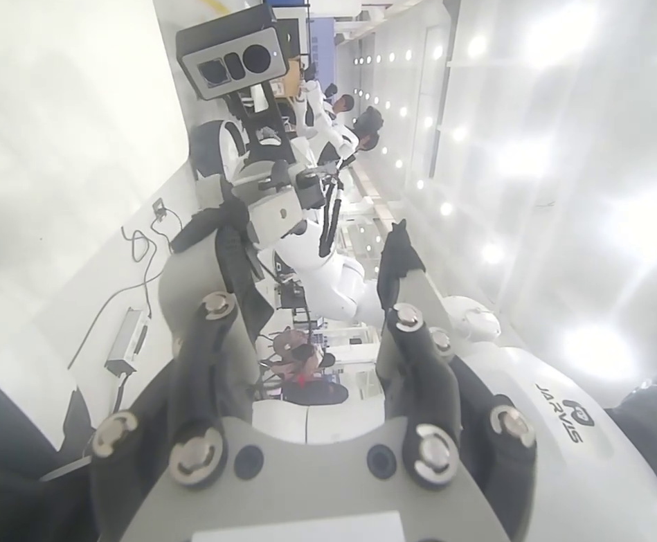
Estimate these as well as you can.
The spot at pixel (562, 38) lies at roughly 3.89 metres from the camera.
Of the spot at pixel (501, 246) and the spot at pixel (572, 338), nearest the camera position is the spot at pixel (572, 338).
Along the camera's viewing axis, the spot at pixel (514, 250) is 5.08 metres out.
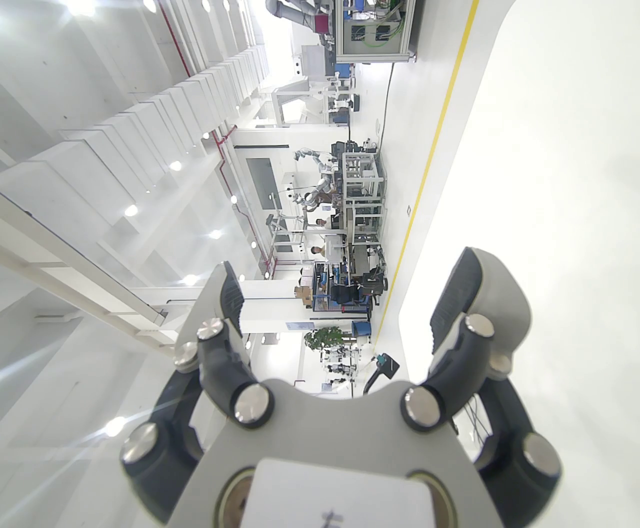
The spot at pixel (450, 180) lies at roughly 0.51 metres from the camera.
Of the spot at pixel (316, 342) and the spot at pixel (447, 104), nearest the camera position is the spot at pixel (447, 104).
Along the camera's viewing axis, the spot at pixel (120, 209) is 3.36 metres out.
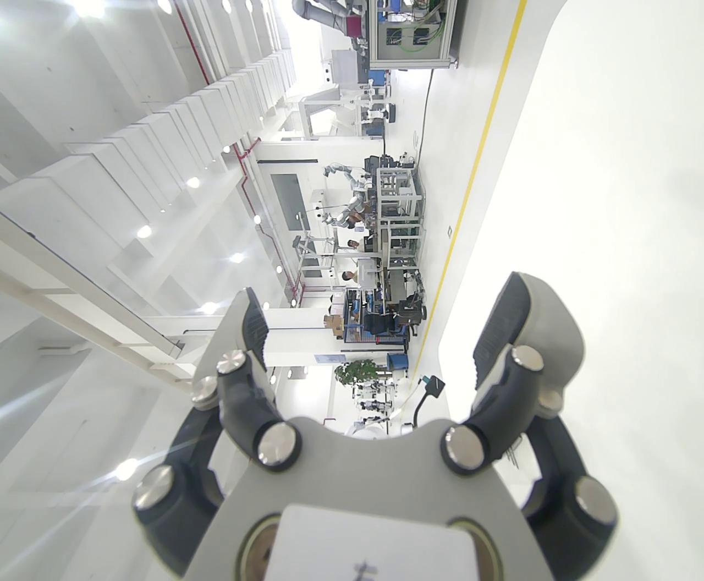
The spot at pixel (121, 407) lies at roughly 4.37 metres from the camera.
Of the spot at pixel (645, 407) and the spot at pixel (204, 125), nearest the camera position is the spot at pixel (645, 407).
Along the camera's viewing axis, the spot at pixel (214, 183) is 5.16 metres out.
